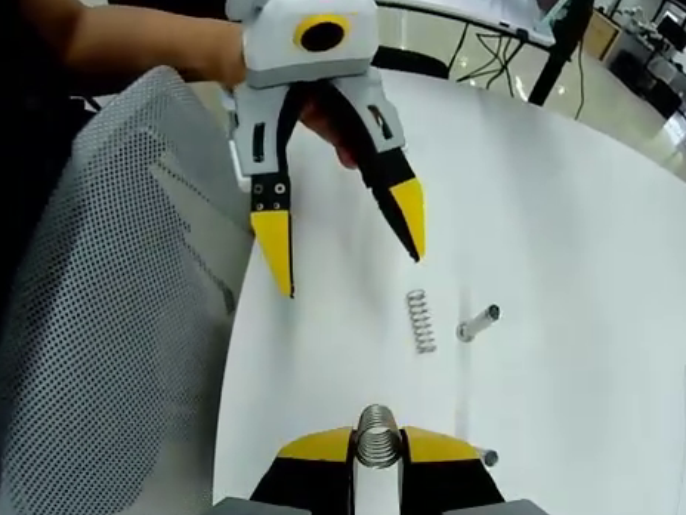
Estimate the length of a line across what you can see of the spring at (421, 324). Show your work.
True size ≈ 5.4 cm
Edges: (414, 290), (427, 352)
Size in pixels = √((427 − 414)² + (352 − 290)²) = 63 px
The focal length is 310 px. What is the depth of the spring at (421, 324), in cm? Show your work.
Distance from the camera = focal length × true size / size in pixels = 310 × 5.4 / 63 = 26.6 cm
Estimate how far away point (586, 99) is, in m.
1.811
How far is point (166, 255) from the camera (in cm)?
20.6
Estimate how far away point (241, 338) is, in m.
0.244
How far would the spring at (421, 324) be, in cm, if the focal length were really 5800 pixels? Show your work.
Distance from the camera = focal length × true size / size in pixels = 5800 × 5.4 / 63 = 497.1 cm
